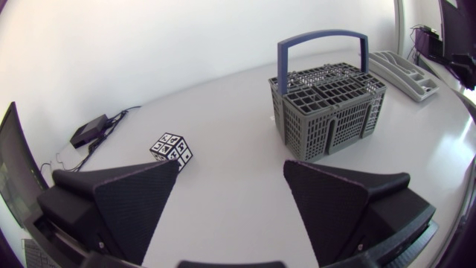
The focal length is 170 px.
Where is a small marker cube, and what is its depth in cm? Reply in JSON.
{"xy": [171, 147], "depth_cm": 32.6}
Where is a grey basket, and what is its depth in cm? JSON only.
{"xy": [326, 112], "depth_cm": 21.5}
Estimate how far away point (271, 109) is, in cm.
45.2
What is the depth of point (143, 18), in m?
0.525
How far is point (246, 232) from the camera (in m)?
0.216
